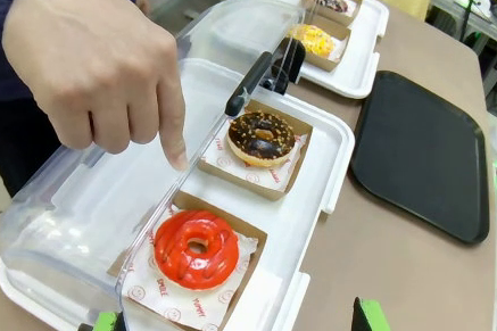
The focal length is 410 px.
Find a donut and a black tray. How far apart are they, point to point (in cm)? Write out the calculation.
Donut: pixel (197, 245), depth ≈ 45.0 cm
Black tray: pixel (419, 157), depth ≈ 63.2 cm
Difference across the image ≈ 38.5 cm
Depth difference = 63.2 - 45.0 = 18.2 cm
Total distance = √(difference across the image² + depth difference²) = √(38.5² + 18.2²) = 42.6 cm
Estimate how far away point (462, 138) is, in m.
0.691
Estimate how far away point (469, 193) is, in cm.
60.5
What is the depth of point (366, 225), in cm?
53.1
